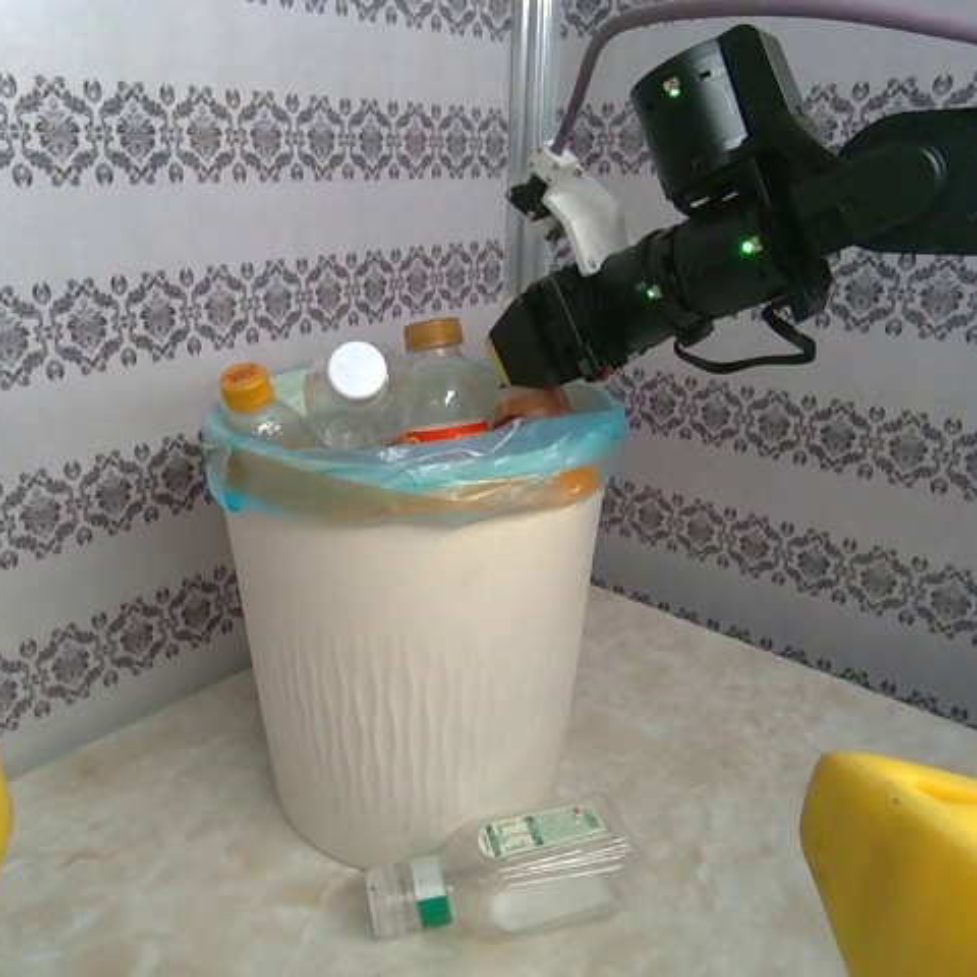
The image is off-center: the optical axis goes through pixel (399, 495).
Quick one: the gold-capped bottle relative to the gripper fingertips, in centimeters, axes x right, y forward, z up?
(2.1, 41.8, 13.5)
